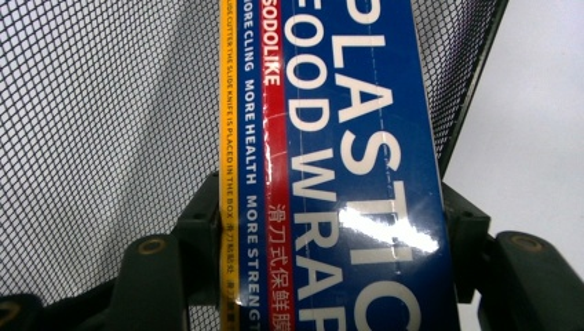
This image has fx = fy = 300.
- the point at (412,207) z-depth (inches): 2.8
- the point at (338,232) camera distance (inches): 2.7
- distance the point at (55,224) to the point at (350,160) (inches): 9.0
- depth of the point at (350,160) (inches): 2.8
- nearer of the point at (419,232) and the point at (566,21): point at (419,232)
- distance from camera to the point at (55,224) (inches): 8.1
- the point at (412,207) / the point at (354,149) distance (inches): 0.8
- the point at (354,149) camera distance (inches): 2.8
